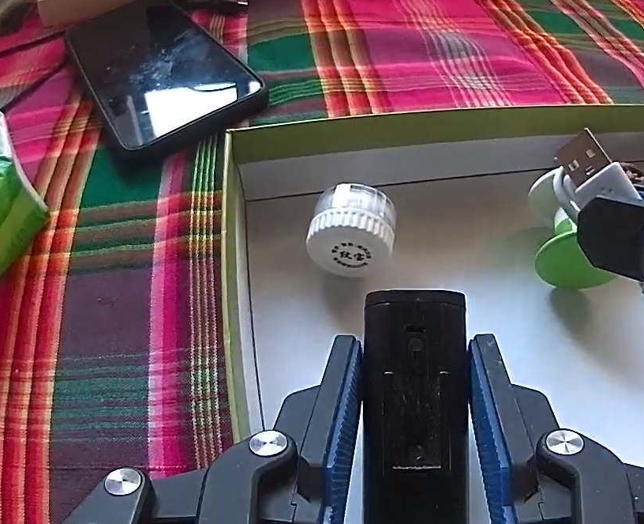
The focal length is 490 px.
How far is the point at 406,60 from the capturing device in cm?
24.0

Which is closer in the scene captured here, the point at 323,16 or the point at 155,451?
the point at 155,451

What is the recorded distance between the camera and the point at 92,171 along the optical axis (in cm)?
19.9

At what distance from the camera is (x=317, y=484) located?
0.248 feet

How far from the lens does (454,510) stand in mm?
96

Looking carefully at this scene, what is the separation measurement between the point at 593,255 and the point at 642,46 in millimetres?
277

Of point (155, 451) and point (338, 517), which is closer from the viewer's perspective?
point (338, 517)

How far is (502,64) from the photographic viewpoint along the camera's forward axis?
9.33 inches

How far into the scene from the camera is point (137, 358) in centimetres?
14.9

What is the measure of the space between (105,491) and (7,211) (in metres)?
0.128

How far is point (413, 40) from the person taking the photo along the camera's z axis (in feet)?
0.824

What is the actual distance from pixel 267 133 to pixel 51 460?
129 millimetres

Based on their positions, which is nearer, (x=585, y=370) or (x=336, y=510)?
(x=336, y=510)

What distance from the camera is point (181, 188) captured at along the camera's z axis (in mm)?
190

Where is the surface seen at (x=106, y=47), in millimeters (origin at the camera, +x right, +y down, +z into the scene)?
(-131, -119, 245)

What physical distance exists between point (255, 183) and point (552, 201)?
4.15 inches

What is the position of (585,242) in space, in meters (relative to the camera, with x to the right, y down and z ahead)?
(0.065, -0.004, 0.108)
